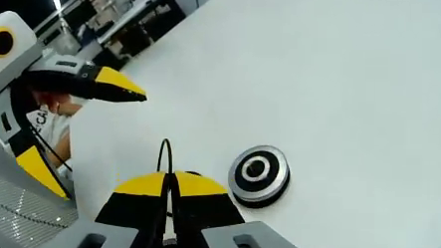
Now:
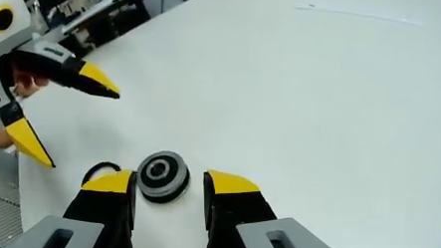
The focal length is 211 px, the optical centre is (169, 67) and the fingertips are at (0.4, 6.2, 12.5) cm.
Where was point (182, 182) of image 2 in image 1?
[284, 183]
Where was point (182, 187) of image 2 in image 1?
[283, 188]
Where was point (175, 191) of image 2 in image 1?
[276, 193]
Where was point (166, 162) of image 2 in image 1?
[266, 161]
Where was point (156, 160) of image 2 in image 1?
[251, 159]
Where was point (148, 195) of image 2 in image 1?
[245, 201]
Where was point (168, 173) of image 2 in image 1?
[268, 174]
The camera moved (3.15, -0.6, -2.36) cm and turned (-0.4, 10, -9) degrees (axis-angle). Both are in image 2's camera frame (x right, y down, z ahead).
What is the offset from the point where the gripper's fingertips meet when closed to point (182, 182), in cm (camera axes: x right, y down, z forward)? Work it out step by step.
Match in image 1: (284, 183)
Lens distortion: too large to triangulate
Depth ≈ 14.1 cm
Right of the camera ≈ 1.0 cm
Down from the camera ≈ 8.6 cm
Offset = (right, down, depth) − fingertips = (1.0, 8.6, 14.1) − (0.4, 6.2, 12.5) = (0.6, 2.4, 1.6) cm
Between the fingers? no
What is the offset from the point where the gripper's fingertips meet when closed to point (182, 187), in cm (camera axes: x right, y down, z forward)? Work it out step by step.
Match in image 1: (283, 188)
Lens distortion: too large to triangulate
Depth ≈ 14.2 cm
Right of the camera ≈ 1.0 cm
Down from the camera ≈ 9.1 cm
Offset = (right, down, depth) − fingertips = (1.0, 9.1, 14.2) − (0.4, 6.2, 12.5) = (0.6, 2.9, 1.7) cm
Between the fingers? no
